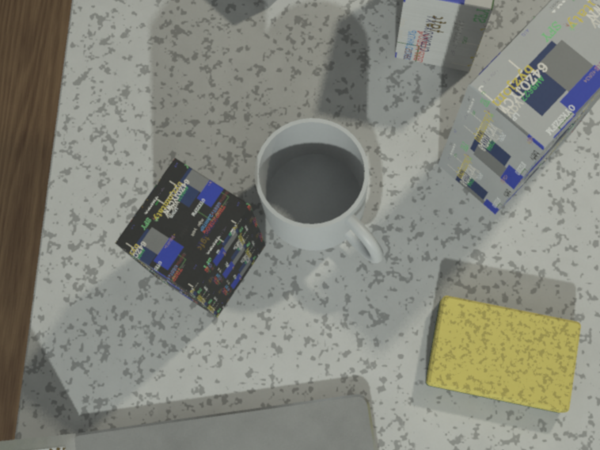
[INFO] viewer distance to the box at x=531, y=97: 0.555 m
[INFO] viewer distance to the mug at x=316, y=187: 0.725 m
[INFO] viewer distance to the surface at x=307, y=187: 0.725 m
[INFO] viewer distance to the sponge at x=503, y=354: 0.669 m
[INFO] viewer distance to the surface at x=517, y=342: 0.670 m
